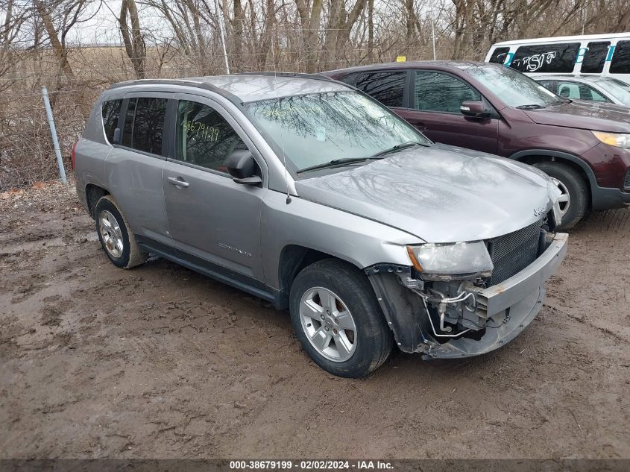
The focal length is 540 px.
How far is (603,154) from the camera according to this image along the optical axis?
5.56 meters

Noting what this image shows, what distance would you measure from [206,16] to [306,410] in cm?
1123

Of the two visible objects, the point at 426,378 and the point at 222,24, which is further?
the point at 222,24

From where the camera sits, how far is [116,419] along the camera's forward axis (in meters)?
3.25

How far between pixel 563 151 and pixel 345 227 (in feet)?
11.9

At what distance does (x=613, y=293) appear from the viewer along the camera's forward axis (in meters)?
4.54

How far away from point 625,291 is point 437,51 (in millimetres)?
11564

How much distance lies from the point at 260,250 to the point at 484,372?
169 cm

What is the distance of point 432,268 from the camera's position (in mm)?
2938

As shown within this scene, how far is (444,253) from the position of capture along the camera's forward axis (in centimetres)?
296

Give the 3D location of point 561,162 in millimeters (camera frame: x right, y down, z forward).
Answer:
(2670, -801, 5902)

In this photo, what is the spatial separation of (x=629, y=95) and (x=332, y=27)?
6872 millimetres

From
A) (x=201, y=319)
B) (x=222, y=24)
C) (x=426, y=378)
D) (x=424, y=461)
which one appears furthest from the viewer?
(x=222, y=24)

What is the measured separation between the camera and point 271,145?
3730 mm

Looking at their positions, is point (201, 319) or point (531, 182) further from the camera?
point (201, 319)

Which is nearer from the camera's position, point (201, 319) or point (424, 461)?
point (424, 461)

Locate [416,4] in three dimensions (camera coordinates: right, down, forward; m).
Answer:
(2.99, -6.85, 16.06)

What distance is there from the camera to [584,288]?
15.3ft

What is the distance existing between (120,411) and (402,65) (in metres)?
5.34

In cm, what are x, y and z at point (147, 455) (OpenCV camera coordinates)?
(-91, 119, 296)

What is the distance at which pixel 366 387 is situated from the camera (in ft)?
11.3

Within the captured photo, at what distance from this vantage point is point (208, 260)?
14.1ft

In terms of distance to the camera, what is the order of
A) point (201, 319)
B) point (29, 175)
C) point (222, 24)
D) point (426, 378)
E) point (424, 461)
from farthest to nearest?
point (222, 24), point (29, 175), point (201, 319), point (426, 378), point (424, 461)
